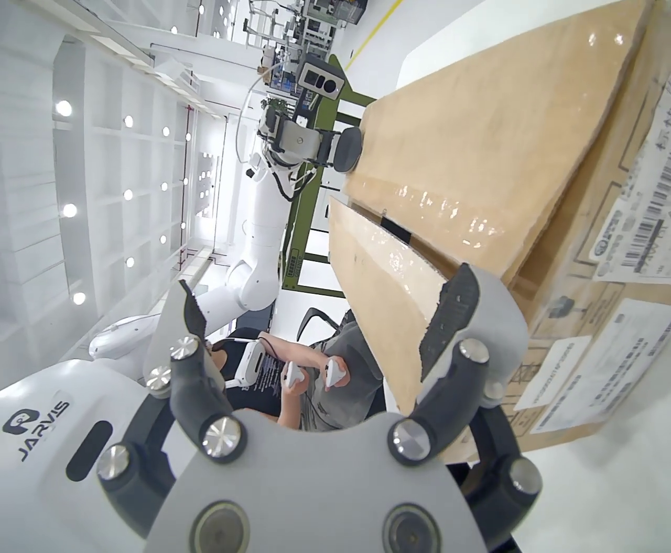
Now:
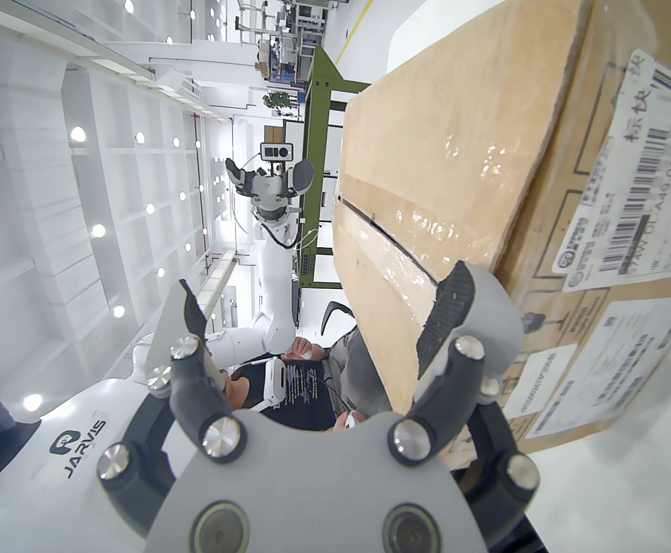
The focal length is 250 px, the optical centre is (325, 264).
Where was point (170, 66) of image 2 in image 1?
[171, 55]
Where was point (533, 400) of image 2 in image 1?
[545, 392]
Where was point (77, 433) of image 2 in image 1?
[36, 413]
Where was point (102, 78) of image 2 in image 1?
[99, 56]
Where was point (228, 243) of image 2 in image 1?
[206, 241]
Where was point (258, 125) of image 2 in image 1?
[252, 128]
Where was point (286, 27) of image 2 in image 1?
[293, 37]
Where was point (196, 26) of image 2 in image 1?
[203, 21]
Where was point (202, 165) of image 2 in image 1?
[189, 158]
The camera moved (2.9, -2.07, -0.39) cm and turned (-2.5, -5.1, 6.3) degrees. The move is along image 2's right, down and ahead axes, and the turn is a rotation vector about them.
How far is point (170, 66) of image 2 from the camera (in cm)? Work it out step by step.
In image 1: (171, 55)
Lens distortion: too large to triangulate
Depth by eye: about 432.1 cm
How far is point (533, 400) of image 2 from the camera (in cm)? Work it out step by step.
In image 1: (545, 392)
Lens distortion: too large to triangulate
Depth by eye: about 11.8 cm
